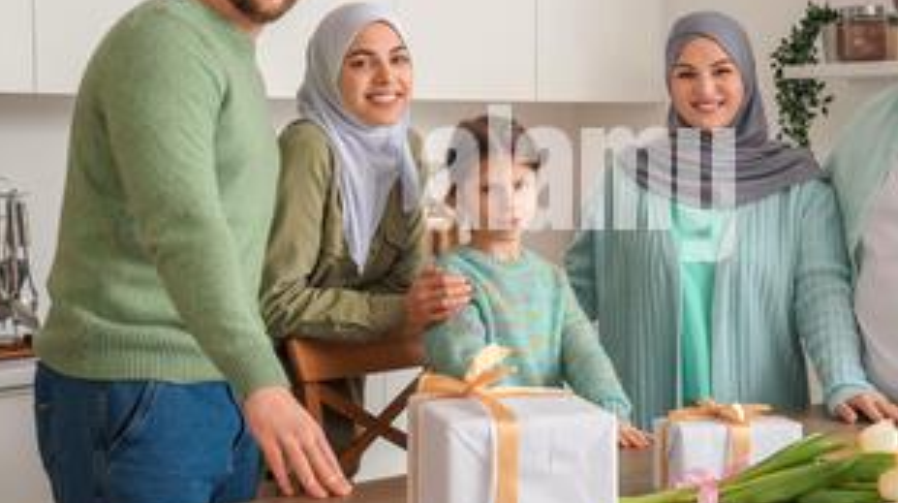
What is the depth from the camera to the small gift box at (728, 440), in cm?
174.2
